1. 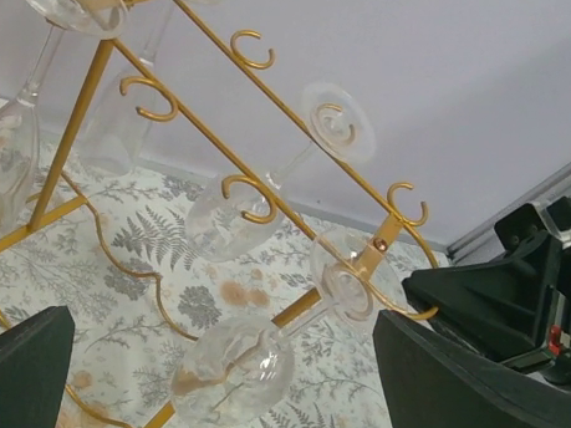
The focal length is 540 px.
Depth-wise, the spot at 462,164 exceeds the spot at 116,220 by 26.4cm.
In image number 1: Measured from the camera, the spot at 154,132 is 73.2cm away.
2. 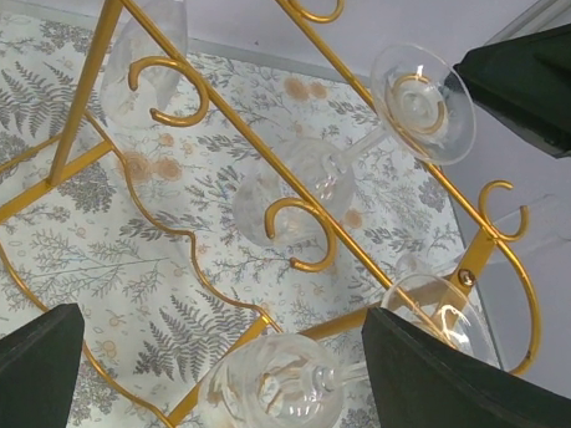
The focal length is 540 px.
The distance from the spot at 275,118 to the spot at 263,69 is 8.0cm.
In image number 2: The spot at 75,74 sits 58.7cm from the camera.
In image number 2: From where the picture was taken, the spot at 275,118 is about 72.7cm away.
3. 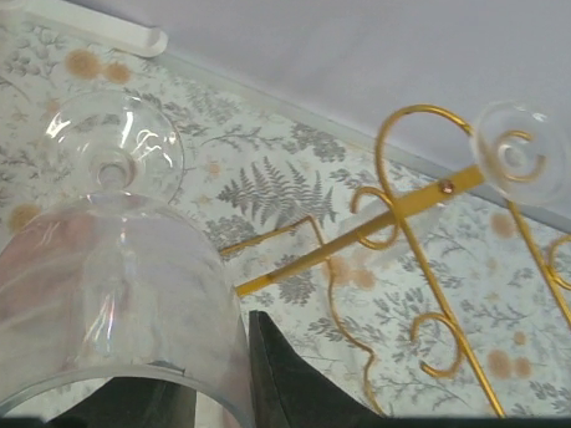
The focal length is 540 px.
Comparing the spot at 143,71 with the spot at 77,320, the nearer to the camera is the spot at 77,320.
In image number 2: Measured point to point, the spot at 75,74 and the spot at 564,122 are 49.2cm apart.
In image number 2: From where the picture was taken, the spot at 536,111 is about 29.2cm away.
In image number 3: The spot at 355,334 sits 64.8cm from the camera.
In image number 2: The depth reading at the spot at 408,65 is 28.9cm.
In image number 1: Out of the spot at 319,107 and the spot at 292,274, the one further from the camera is the spot at 292,274.
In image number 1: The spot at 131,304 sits 59.4cm from the camera.
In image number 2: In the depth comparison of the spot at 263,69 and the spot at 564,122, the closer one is the spot at 564,122.
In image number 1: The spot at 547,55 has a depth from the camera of 76.6cm.
